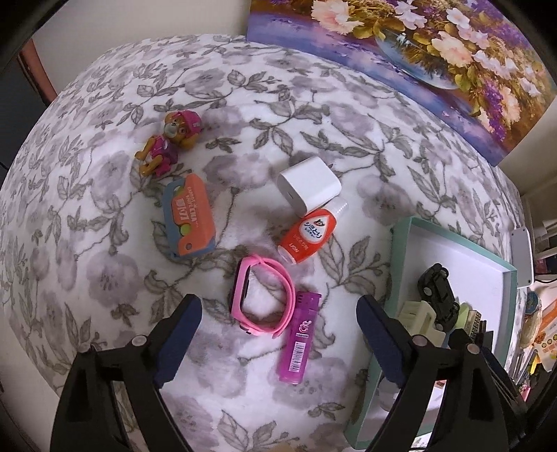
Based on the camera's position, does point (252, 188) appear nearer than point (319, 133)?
Yes

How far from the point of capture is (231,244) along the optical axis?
0.582ft

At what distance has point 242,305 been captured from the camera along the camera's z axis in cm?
16.6

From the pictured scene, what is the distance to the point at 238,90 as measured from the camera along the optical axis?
0.742ft

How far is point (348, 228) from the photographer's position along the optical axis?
191 millimetres

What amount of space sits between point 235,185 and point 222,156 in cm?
3.7

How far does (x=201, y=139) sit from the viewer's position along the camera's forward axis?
0.662 ft

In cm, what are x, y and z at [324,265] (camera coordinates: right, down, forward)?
(4.0, 2.3, 18.0)

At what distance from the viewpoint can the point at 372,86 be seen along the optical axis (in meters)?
0.26

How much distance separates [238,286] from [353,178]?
0.15m

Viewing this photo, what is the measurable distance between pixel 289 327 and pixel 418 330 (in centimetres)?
11.3

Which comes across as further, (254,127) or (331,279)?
(254,127)

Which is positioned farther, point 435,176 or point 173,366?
point 435,176

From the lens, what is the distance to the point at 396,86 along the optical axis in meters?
0.26

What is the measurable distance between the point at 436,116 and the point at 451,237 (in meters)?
0.27

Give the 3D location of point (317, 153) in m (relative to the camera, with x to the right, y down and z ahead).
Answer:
(0.042, -0.090, 0.208)

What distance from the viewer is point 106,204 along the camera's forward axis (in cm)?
17.3
